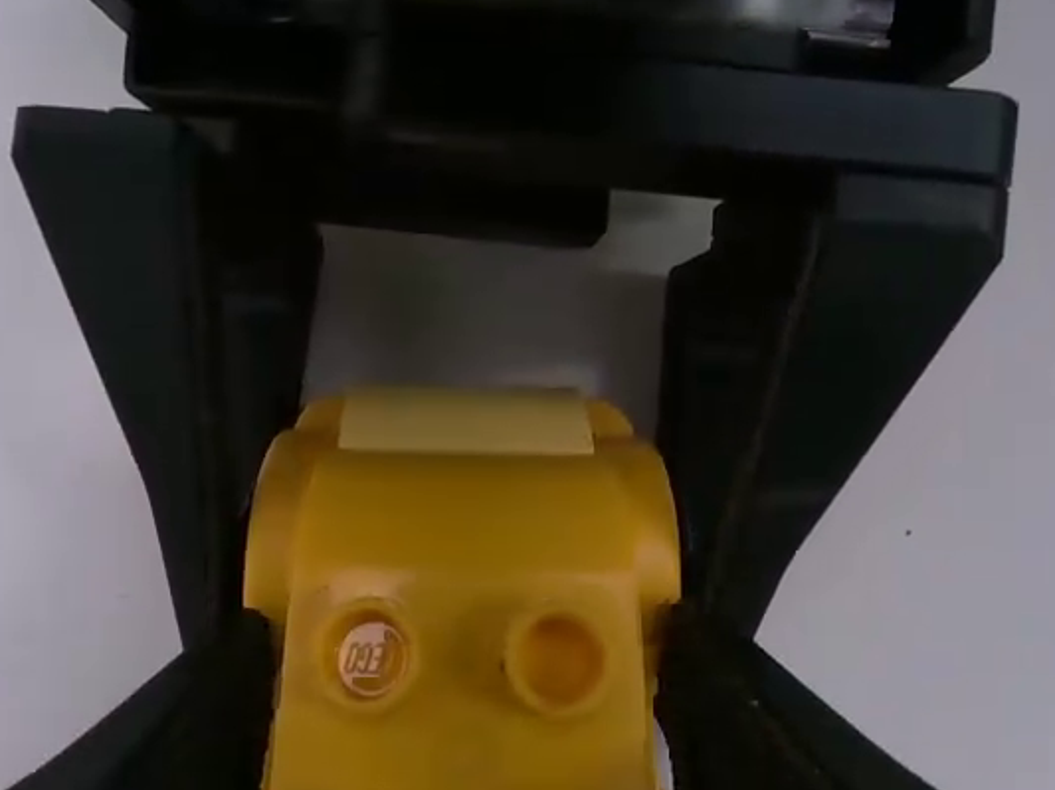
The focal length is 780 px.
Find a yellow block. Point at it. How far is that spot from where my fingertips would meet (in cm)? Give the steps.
Where the fingertips would meet: pixel (468, 648), depth ~ 9.5 cm
Yellow block: pixel (462, 589), depth ~ 7.9 cm
Forward = object depth - fingertip depth = 7.9 - 9.5 = -1.6 cm
Right of the fingertips ~ -0.1 cm
Down from the fingertips ~ -1.2 cm
Total distance = sqrt(forward**2 + right**2 + down**2) = sqrt((-1.6)**2 + (-0.1)**2 + (-1.2)**2) = 2.0 cm
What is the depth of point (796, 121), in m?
0.076
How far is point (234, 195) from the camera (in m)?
0.093
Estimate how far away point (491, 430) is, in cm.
9.4
